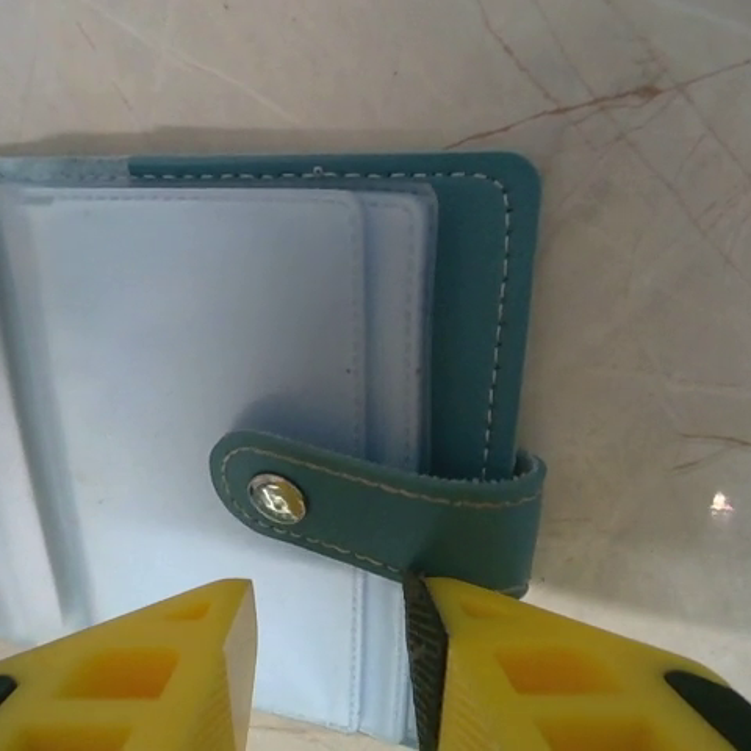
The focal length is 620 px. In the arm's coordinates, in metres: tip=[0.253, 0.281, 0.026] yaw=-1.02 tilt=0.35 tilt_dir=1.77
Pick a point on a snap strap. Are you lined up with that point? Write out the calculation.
Snap strap: at (379, 509)
Spot straight below the gripper: (350, 576)
Offset right in the image ≈ 0.006 m
Offset up in the image ≈ 0.017 m
Image right, in the arm's axes = (cos(yaw), sin(yaw)) = (cos(-1.02), sin(-1.02)) = (0.523, -0.852)
Image up, in the arm's axes = (-sin(yaw), cos(yaw)) = (0.852, 0.523)
Move = offset right × image right + offset up × image up = 0.006 × (0.523, -0.852) + 0.017 × (0.852, 0.523) = (0.018, 0.004) m
Target = tip + move = (0.253, 0.281) + (0.018, 0.004) = (0.271, 0.285) m
Length of the move = √(0.018² + 0.004²) = 0.018 m
Lined up (within 0.02 m)? 0.018 < 0.02, so yes
